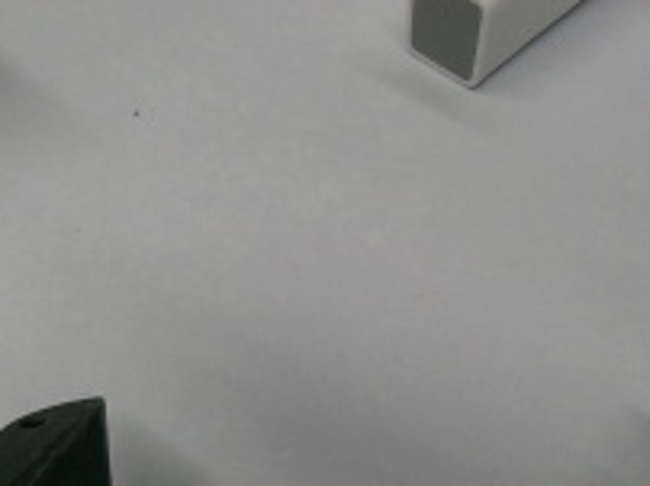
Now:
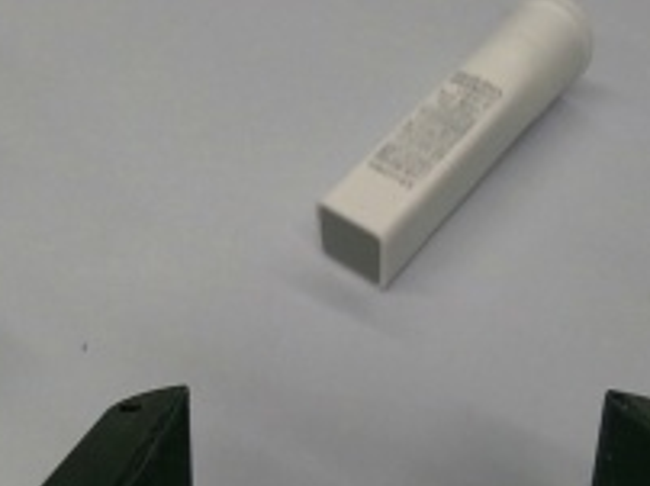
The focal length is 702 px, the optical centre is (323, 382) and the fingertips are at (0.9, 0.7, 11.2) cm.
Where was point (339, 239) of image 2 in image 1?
[432, 14]
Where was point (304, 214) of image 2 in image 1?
[394, 9]
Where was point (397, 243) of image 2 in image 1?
[499, 23]
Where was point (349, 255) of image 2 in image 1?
[438, 46]
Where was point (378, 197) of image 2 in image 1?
out of view
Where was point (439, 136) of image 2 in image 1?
out of view
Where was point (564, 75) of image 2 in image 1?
out of view
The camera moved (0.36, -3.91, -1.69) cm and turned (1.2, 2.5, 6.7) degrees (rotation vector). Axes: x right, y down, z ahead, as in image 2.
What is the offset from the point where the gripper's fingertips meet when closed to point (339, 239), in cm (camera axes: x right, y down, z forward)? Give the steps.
Same point in image 1: (432, 14)
Lens distortion: small
Without the rotation = (432, 14) rotated by (-1.2, -2.5, -6.7) degrees = (358, 26)
Shift in y = 26 − 239 = -213 px
Pixels from centre = 26 − 382 = -356 px
Depth = (focal length × move down − pixels from centre × move ahead) / shift = (702 × (-3.91) − (-356) × (-1.69)) / (-213) = (-2744.82 − 601.64) / (-213) = -3346.46 / (-213) = 15.7 cm
Right of the camera = (x − centre x) × depth / focal length = (339 − 323) × 15.7 / 702 = 0.4 cm
Down from the camera = (y − centre y) × depth / focal length = (239 − 382) × 15.7 / 702 = -3.2 cm
Offset = (right, down, depth) − fingertips = (0.4, -3.2, 15.7) − (0.9, 0.7, 11.2) = (-0.5, -3.9, 4.5) cm
Is that point where the fingertips would close? no
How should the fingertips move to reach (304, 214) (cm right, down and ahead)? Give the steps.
Same point in image 1: (394, 9)
Lens distortion: small
Without the rotation = (394, 9) rotated by (-1.2, -2.5, -6.7) degrees = (320, 25)
Shift in y = 25 − 214 = -189 px
Pixels from centre = 25 − 382 = -357 px
Depth = (focal length × move down − pixels from centre × move ahead) / shift = (702 × (-3.91) − (-357) × (-1.69)) / (-189) = (-2744.82 − 603.33) / (-189) = -3348.15 / (-189) = 17.7 cm
Right of the camera = (x − centre x) × depth / focal length = (304 − 323) × 17.7 / 702 = -0.5 cm
Down from the camera = (y − centre y) × depth / focal length = (214 − 382) × 17.7 / 702 = -4.2 cm
Offset = (right, down, depth) − fingertips = (-0.5, -4.2, 17.7) − (0.9, 0.7, 11.2) = (-1.4, -4.9, 6.5) cm
Is that point where the fingertips would close? no
